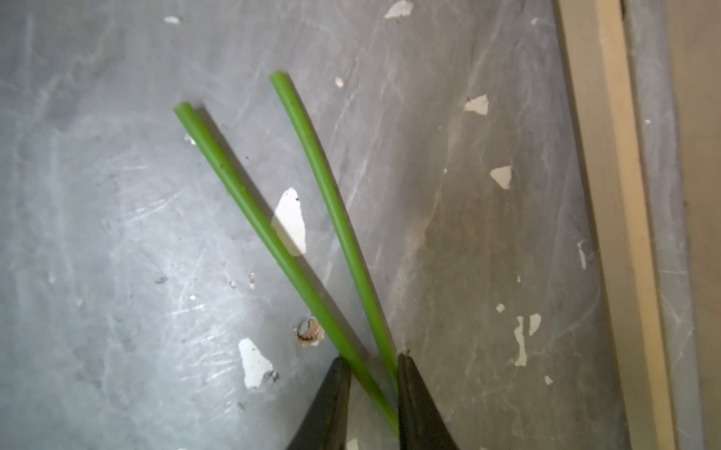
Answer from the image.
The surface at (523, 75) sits 103 mm from the camera.
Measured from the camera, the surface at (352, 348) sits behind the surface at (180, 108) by 21 mm.
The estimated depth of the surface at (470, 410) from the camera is 114 mm.
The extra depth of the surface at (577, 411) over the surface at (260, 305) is 44 mm.
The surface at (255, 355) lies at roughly 88 mm from the camera.
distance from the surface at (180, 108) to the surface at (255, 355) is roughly 78 mm
